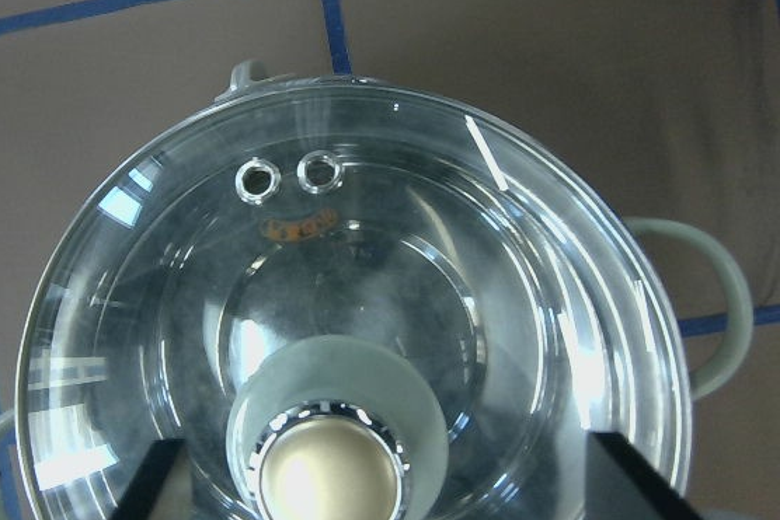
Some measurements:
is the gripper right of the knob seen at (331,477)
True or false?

true

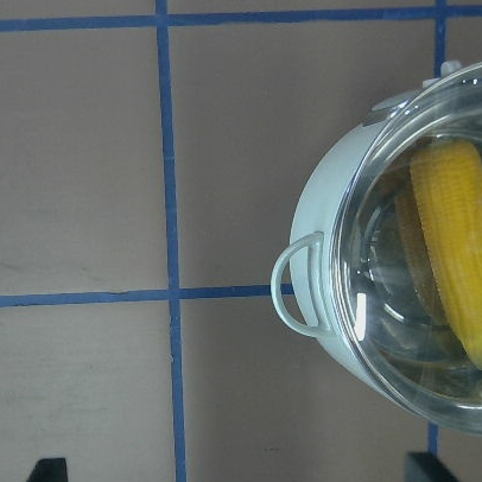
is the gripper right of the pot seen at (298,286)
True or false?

false

